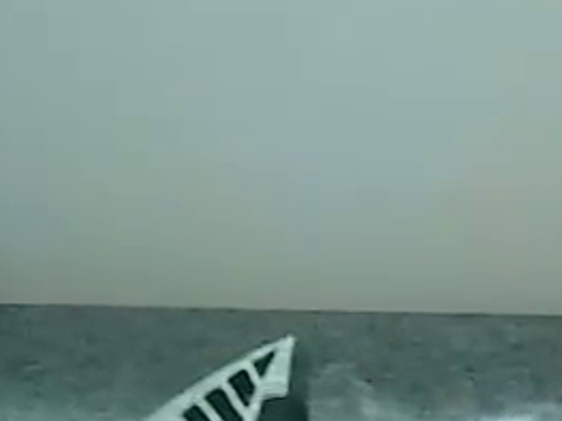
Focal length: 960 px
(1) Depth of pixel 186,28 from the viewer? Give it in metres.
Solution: Pixel 186,28 lies at roughly 0.478 m from the camera.
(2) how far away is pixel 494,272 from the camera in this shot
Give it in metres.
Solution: Relative to the camera, pixel 494,272 sits at a depth of 0.507 m.
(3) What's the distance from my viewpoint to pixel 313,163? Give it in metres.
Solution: The range from the camera to pixel 313,163 is 0.498 m.
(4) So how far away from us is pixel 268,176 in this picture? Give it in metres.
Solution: Along the camera's viewing axis, pixel 268,176 is 0.505 m out.
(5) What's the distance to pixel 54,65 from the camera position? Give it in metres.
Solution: The distance between the lens and pixel 54,65 is 0.498 m.
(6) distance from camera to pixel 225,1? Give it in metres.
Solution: Seen from the camera, pixel 225,1 lies at a depth of 0.468 m.
